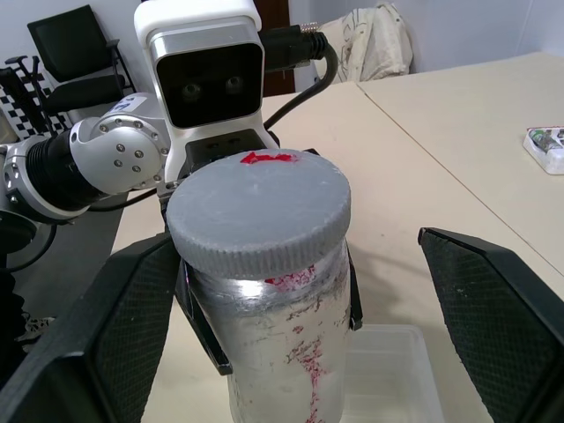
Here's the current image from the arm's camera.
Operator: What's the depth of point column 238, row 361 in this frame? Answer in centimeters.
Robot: 10.0 centimeters
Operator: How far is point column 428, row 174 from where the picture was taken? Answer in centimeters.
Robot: 41.2 centimeters
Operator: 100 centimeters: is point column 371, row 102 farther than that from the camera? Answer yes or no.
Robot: No
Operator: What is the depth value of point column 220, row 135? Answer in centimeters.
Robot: 16.6 centimeters
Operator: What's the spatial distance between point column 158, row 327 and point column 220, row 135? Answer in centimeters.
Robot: 10.9 centimeters
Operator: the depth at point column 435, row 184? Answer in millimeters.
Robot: 394 millimeters
